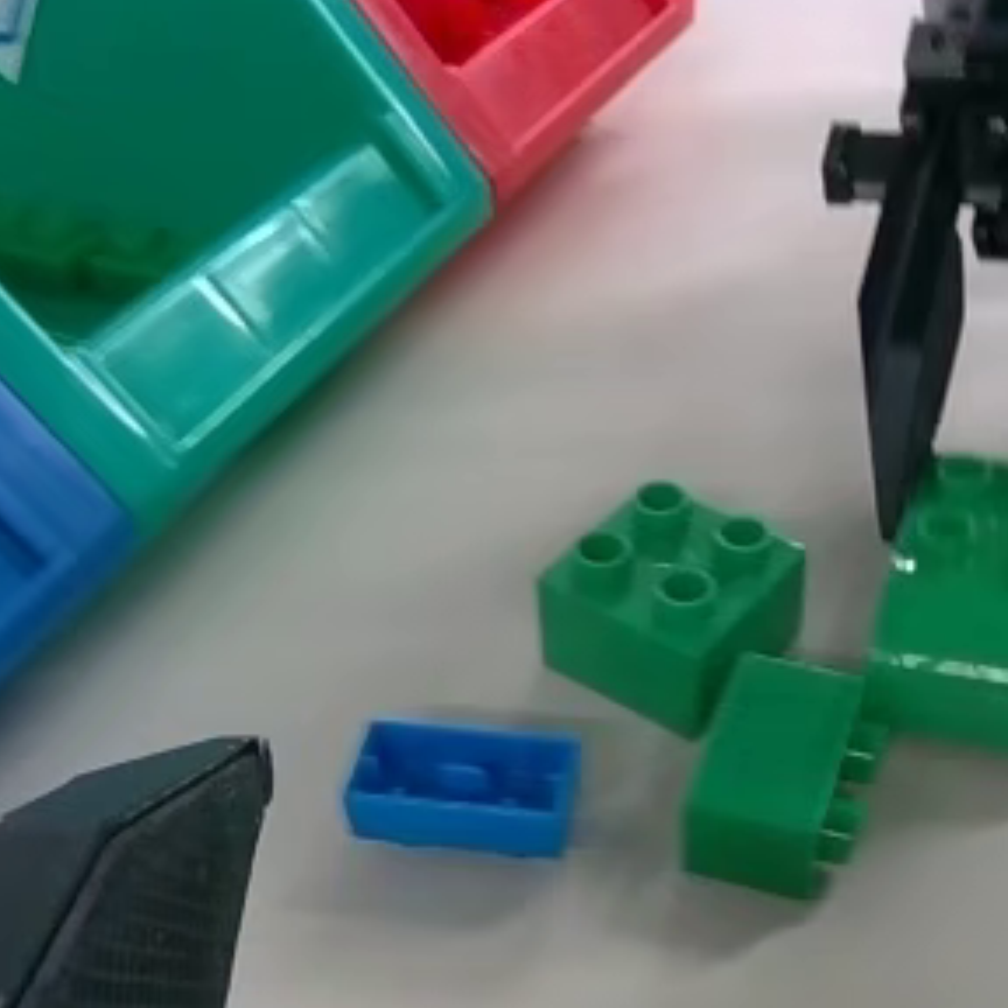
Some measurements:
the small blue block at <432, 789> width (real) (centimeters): 1.7
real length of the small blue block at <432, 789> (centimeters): 3.4
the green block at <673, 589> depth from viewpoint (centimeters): 22.1
